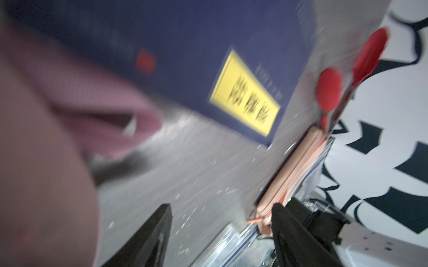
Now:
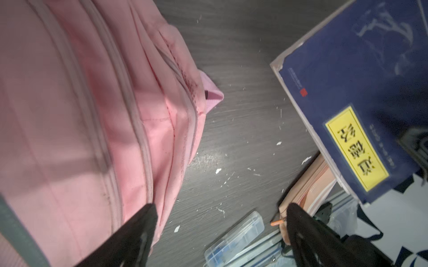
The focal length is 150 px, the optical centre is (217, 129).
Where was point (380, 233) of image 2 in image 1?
[337, 184]
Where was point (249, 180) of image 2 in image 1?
[221, 202]
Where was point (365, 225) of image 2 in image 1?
[325, 179]
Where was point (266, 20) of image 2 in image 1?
out of view
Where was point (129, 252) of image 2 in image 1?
on the gripper
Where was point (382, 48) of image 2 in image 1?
out of view
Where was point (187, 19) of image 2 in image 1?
out of view
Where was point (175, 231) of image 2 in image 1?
out of view
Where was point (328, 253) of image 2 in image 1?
on the gripper
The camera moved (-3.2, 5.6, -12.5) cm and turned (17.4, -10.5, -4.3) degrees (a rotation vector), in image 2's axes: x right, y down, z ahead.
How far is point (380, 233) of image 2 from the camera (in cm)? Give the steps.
Same point in image 1: (337, 184)
Lens distortion: small, but non-square pixels can throw off triangulation
Estimated depth ≈ 51.9 cm
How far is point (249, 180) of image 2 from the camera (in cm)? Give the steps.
Same point in image 1: (221, 202)
Lens distortion: small, but non-square pixels can throw off triangulation
Estimated depth ≈ 28.2 cm
